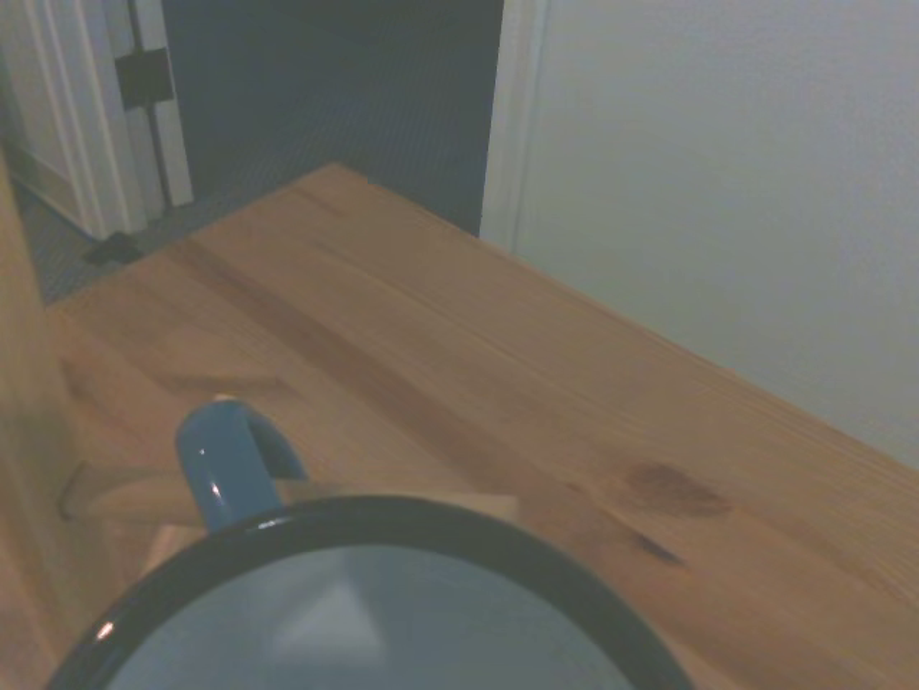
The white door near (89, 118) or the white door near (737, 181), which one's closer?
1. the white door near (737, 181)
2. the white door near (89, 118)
1.
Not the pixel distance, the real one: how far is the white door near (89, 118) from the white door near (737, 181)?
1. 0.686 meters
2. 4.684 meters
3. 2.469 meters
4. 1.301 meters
4.
